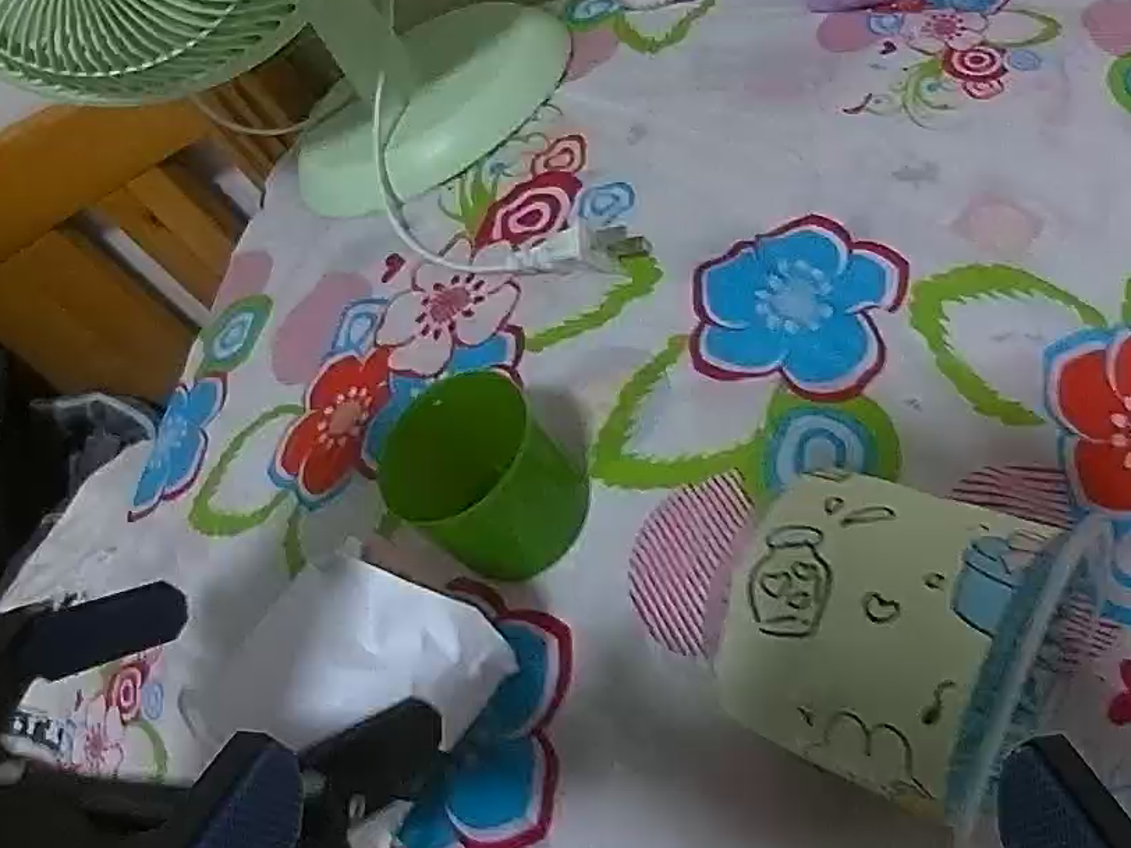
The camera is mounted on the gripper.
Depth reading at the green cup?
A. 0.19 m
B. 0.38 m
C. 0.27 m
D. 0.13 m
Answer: C
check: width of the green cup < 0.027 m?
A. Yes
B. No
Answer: B
